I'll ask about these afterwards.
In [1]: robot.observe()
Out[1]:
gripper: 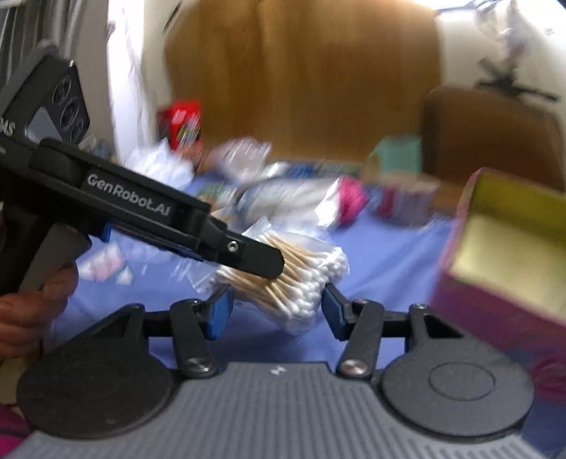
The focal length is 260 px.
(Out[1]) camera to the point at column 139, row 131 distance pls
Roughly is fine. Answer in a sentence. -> Along the camera's viewing axis, the point at column 139, row 131 is 80 centimetres out.
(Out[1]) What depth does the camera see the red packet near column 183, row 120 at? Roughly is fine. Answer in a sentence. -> The estimated depth of the red packet near column 183, row 120 from the camera is 56 centimetres.
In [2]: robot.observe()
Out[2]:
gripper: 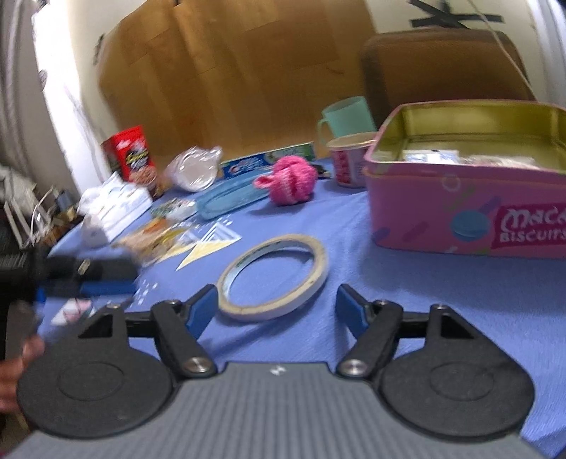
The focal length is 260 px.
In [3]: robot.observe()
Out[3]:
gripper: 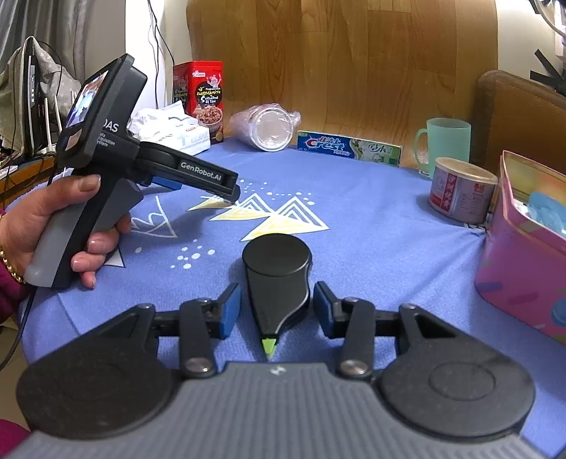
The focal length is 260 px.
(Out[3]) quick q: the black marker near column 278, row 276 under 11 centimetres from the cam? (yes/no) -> No
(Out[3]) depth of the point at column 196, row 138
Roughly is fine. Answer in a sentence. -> In camera coordinates, the point at column 196, row 138 has a depth of 44 centimetres.
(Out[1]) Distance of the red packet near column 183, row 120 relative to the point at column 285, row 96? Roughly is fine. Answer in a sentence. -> The segment joining the point at column 285, row 96 and the red packet near column 183, row 120 has a length of 25 centimetres.
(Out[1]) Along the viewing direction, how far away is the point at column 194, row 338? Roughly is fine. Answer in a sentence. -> In camera coordinates, the point at column 194, row 338 has a depth of 7 centimetres.
